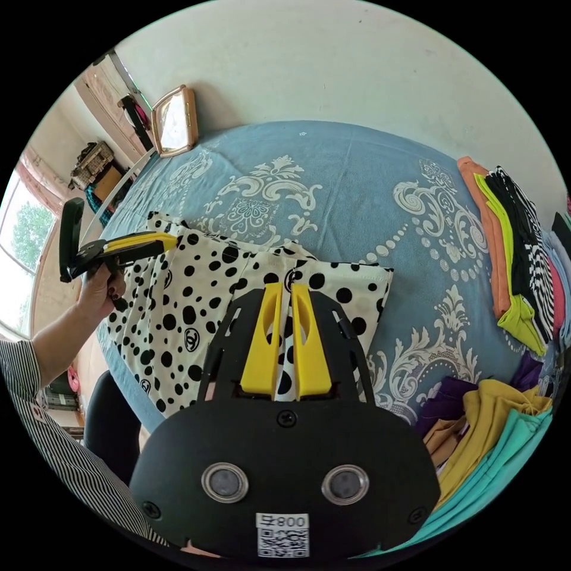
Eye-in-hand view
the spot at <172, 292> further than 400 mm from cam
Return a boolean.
False
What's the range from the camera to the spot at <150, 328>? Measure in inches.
8.4 in
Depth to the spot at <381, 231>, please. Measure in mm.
206 mm
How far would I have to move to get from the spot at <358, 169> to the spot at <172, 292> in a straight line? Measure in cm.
39.2 cm
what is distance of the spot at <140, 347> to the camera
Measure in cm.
21.5 cm
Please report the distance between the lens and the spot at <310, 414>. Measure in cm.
4.5 cm
